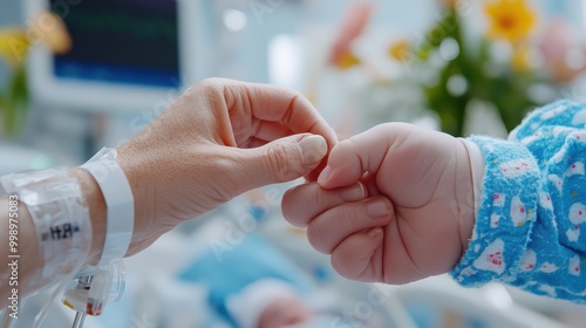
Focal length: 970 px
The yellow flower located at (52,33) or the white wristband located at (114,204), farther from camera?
the yellow flower
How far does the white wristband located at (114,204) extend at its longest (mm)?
62 millimetres
